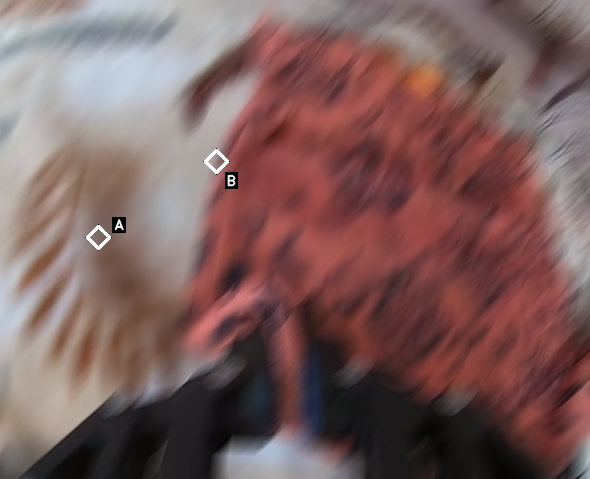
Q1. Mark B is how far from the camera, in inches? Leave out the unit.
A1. 9.1

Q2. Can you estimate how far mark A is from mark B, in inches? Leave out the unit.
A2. 4.0

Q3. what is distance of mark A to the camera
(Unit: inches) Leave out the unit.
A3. 6.6

